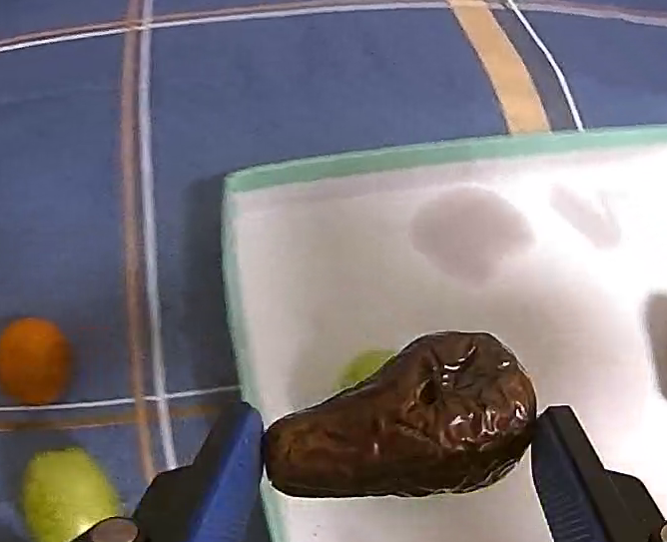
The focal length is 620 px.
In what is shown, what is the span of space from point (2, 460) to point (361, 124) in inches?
9.42

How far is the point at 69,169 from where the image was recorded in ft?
0.961

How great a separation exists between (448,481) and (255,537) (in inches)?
5.60

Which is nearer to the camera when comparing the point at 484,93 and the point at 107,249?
the point at 107,249

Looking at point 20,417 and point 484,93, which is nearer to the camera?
point 20,417

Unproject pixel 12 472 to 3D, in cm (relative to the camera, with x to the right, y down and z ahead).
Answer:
(-13.9, 8.6, 22.7)

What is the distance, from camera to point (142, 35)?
0.338 metres

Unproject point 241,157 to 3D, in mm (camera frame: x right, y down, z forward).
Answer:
(-47, -56, 301)

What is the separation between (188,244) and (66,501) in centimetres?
13.1

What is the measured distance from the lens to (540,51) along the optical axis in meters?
0.351

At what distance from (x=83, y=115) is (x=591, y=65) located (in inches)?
12.15

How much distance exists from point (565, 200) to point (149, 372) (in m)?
0.223

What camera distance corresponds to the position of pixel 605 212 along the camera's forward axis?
0.999 ft

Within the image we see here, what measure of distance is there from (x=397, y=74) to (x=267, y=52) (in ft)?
0.250

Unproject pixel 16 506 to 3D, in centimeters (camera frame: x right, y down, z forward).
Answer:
(-13.5, 9.9, 22.1)

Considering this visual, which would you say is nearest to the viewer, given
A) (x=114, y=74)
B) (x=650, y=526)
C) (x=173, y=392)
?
(x=650, y=526)

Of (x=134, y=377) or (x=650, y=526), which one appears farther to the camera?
(x=134, y=377)

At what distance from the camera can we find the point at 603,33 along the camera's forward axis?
0.372 metres

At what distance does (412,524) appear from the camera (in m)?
0.230

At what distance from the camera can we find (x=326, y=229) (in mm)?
287

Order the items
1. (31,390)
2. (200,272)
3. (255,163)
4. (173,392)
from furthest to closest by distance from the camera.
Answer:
(255,163) → (200,272) → (173,392) → (31,390)

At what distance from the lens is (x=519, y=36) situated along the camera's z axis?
1.168 feet

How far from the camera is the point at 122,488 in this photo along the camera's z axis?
0.230 meters
